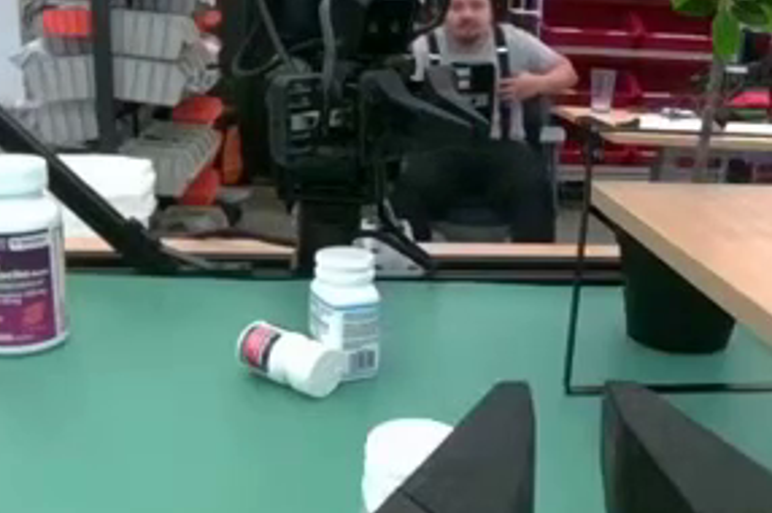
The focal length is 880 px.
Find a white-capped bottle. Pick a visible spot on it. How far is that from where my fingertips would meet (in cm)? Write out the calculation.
Where the fingertips would meet: at (563, 411), depth ≈ 10.9 cm
White-capped bottle: at (9, 217), depth ≈ 55.7 cm
Forward = object depth − fingertip depth = 55.7 − 10.9 = 44.8 cm
Right of the fingertips ≈ -31.1 cm
Down from the fingertips ≈ -4.7 cm
Straight-line distance = √(forward² + right² + down²) = √(44.8² + (-31.1)² + (-4.7)²) = 54.7 cm
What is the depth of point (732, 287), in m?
0.354
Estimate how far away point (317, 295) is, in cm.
57.8
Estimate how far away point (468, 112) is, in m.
0.575
